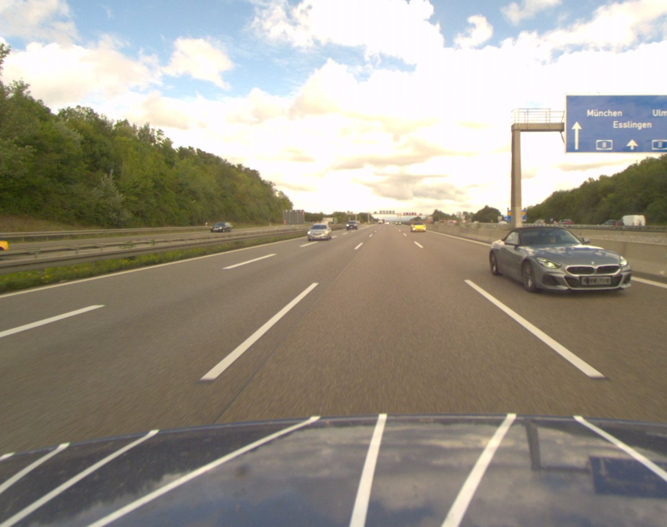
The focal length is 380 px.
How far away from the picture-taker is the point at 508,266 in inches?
374

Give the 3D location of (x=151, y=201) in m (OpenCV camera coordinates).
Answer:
(-23.03, -8.23, 52.47)

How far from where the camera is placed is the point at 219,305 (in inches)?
335

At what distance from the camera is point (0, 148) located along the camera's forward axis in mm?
30166

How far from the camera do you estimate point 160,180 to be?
58.4 meters

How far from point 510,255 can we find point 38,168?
43.5 meters

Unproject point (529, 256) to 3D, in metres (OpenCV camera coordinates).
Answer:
(5.18, -0.18, 9.43)

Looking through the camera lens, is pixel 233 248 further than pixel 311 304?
Yes

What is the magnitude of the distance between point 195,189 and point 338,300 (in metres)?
66.3

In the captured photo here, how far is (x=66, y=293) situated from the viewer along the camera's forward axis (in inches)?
442

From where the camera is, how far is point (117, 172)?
182 feet

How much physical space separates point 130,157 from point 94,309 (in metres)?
49.1

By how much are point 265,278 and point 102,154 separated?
50.3 meters

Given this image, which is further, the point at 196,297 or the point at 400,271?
the point at 400,271

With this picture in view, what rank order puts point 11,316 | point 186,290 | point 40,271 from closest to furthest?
point 11,316 → point 186,290 → point 40,271

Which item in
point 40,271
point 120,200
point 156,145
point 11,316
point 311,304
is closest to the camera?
point 311,304

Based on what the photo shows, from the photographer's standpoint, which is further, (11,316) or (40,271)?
(40,271)

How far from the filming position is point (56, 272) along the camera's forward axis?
13.5 metres

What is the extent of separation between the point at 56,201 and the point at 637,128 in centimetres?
4802

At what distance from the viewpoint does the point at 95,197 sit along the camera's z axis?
41.8m

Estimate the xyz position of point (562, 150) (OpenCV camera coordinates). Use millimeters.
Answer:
(15424, -7529, 23065)

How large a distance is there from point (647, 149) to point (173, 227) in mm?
50888

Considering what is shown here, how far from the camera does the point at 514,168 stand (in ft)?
79.0
